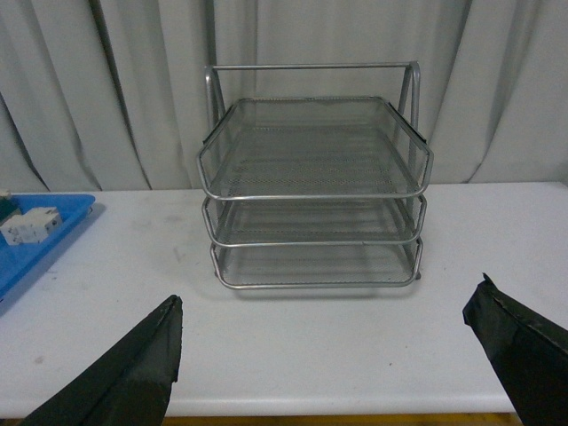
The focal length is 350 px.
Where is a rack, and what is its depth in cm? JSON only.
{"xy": [346, 148], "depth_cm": 60.9}
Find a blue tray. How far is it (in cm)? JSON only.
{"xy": [19, 259], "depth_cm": 56.7}
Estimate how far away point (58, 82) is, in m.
0.61
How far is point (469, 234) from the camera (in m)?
0.59
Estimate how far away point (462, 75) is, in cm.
60.2
